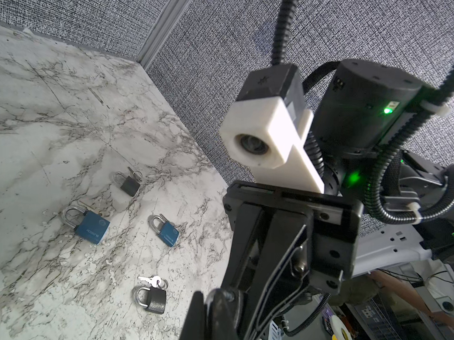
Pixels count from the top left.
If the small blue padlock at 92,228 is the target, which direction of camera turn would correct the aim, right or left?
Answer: left
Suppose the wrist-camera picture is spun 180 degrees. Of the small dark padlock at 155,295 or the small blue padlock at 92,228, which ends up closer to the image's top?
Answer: the small dark padlock
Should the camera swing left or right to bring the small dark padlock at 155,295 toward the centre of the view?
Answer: left
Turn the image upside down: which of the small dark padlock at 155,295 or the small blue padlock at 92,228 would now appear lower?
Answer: the small blue padlock
